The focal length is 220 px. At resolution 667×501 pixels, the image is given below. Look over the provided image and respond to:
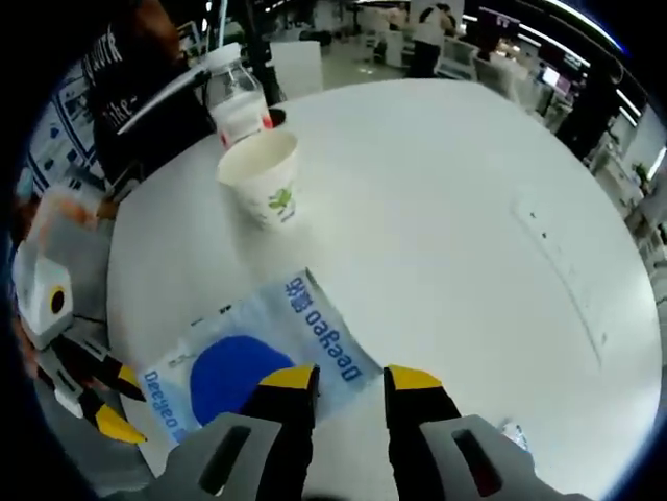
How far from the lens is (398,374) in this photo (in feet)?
0.298

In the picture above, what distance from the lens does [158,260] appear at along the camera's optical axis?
20.9cm

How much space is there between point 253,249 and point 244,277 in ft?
0.099

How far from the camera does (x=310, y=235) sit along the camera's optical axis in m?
0.215

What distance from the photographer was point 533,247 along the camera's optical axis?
20.3 cm

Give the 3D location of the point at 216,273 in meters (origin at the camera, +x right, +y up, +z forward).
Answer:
(-0.131, -0.013, 0.198)

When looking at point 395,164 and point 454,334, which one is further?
point 395,164

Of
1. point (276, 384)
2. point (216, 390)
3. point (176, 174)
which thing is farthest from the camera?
point (176, 174)

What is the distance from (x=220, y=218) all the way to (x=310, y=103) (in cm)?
31.0

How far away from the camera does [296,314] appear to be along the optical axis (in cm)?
16.5

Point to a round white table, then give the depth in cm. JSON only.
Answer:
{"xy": [447, 199], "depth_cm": 23.5}

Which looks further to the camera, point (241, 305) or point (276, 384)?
point (241, 305)

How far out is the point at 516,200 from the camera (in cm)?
23.8

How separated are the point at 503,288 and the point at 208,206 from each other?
14.19 inches

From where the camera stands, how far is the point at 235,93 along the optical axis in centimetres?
13.8

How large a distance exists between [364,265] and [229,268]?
0.437 feet

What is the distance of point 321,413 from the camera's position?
13.9 cm

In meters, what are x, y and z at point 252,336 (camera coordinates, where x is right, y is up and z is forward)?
(-0.075, -0.062, 0.163)
